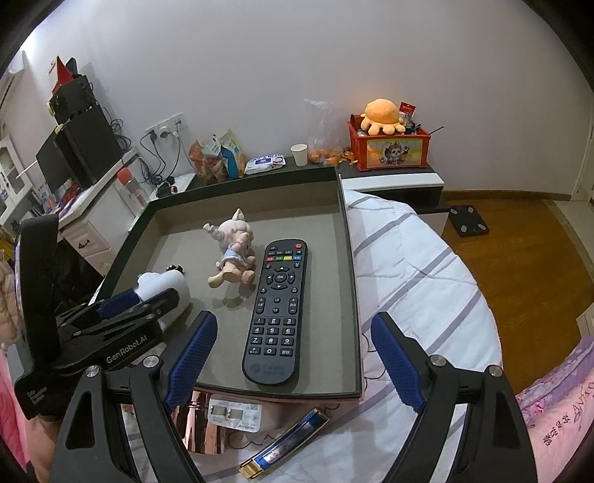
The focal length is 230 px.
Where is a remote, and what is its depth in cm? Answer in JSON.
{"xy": [271, 354], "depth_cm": 16.5}
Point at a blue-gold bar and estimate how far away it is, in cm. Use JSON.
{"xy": [314, 420], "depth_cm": 13.1}
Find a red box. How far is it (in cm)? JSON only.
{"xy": [380, 151], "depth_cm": 81.8}
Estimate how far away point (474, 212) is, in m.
1.12
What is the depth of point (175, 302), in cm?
18.3
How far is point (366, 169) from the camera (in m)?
0.89
